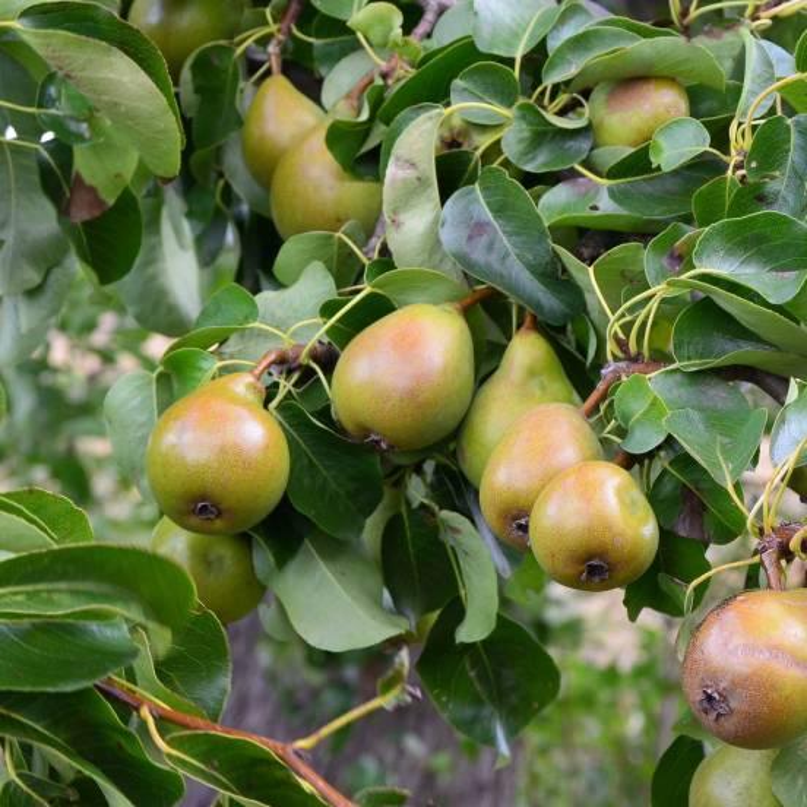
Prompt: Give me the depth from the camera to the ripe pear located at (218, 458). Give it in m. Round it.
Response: Estimated at 0.90 m.

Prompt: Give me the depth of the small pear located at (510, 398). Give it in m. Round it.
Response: Estimated at 0.92 m.

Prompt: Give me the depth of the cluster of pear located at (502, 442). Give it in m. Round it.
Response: Estimated at 0.87 m.

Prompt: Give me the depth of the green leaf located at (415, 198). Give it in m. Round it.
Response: Estimated at 0.98 m.

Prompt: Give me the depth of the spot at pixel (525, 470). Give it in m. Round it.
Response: Estimated at 0.85 m.

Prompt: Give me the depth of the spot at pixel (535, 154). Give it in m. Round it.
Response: Estimated at 0.98 m.

